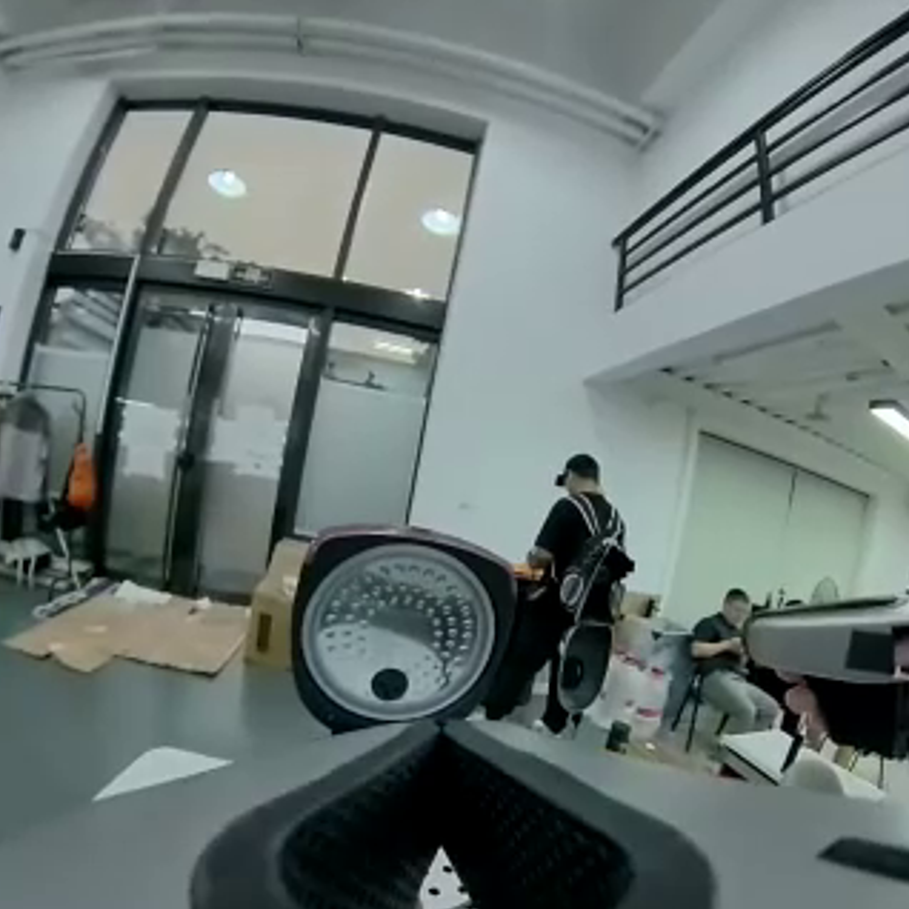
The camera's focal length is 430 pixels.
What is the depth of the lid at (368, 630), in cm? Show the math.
Actual size ≈ 26.3 cm
Endpoints: (290, 630), (510, 630)
Size in the image = 510 - 290 = 220 px
Distance from the camera = focal length × actual size / size in the image = 430 × 26.3 / 220 = 51.4 cm
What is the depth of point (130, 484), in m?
2.979
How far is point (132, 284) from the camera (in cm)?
280.4
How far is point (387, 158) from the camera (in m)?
3.158
